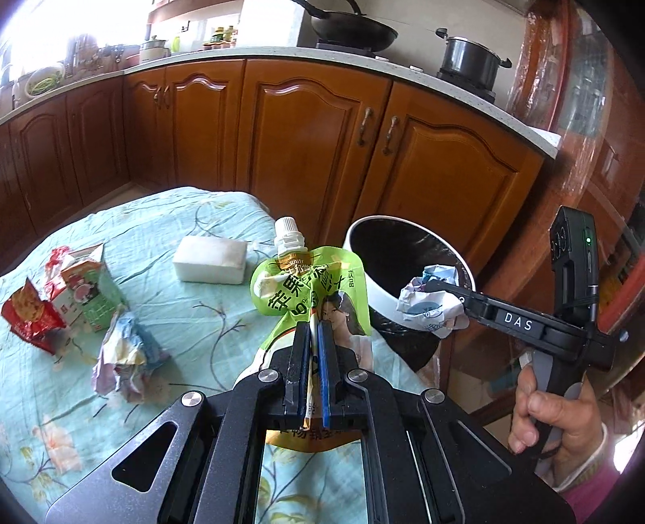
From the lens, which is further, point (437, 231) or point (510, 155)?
point (437, 231)

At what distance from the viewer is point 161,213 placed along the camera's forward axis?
349mm

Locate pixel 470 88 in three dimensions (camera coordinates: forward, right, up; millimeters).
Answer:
(522, 516, 568)

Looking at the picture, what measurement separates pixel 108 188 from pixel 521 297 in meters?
1.988

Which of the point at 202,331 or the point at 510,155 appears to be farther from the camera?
the point at 510,155

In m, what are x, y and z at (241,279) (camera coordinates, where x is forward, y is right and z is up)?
(0.270, -0.076, -0.016)

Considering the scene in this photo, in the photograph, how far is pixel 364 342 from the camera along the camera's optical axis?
123 millimetres

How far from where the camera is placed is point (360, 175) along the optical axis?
67.6 cm

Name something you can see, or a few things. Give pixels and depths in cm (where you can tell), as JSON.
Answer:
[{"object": "crumpled wrapper", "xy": [120, 355], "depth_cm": 14.1}, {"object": "milk carton", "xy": [86, 292]}, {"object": "white foam block", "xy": [210, 264], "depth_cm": 25.0}, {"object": "floral tablecloth", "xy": [201, 322], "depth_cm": 22.9}, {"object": "red snack bag", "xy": [28, 320]}, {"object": "green drink pouch", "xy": [312, 288], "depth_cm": 13.5}]

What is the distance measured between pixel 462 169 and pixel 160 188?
53.34 inches

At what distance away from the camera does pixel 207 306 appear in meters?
0.244

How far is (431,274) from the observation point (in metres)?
0.218

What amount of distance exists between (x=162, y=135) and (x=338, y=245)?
95.9 cm

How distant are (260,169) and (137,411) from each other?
31.82 inches

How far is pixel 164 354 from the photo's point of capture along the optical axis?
0.184m

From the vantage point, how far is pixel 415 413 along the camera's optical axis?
0.207 ft

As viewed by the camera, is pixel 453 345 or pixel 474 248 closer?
pixel 474 248

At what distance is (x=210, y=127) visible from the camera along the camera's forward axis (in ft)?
2.571
